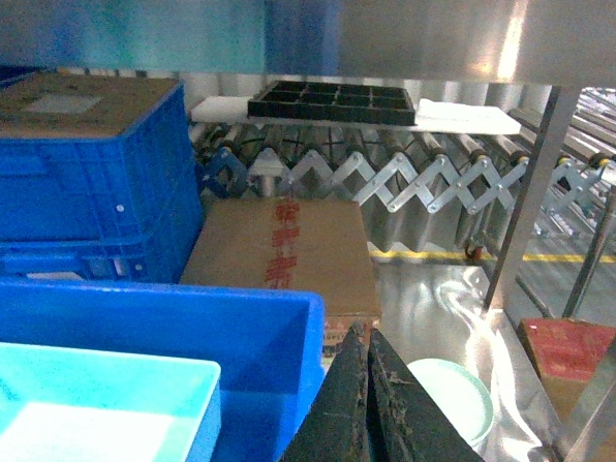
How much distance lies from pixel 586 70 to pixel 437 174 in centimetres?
78.3

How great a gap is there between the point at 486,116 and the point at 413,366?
0.804 meters

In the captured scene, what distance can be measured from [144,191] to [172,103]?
0.244 m

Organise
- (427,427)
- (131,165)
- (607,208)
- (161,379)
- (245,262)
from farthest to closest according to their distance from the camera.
(607,208)
(245,262)
(131,165)
(161,379)
(427,427)

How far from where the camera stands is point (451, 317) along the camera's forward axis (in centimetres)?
95.0

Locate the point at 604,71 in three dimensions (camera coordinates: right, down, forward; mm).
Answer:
(235, -127, 322)

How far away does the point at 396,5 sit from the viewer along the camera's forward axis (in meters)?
0.316

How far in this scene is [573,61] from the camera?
32.1cm

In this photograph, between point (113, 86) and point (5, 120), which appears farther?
point (113, 86)

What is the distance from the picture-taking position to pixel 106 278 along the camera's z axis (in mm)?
669

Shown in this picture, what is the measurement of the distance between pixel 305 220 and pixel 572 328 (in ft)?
2.348

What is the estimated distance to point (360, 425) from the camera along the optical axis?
6.9cm

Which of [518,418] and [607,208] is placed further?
[607,208]

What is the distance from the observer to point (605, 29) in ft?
1.011

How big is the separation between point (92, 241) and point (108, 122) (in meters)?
0.186

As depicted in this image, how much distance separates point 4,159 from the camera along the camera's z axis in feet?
1.861

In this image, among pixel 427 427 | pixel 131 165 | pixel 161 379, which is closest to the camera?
pixel 427 427

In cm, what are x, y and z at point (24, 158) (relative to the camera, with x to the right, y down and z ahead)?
(-37.7, -9.6, 56.7)

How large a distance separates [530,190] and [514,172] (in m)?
0.238

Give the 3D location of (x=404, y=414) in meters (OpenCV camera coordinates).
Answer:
(0.017, 0.032, 0.069)

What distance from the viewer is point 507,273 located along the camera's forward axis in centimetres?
92.3

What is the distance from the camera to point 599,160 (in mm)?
1040

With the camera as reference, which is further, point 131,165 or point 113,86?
point 113,86
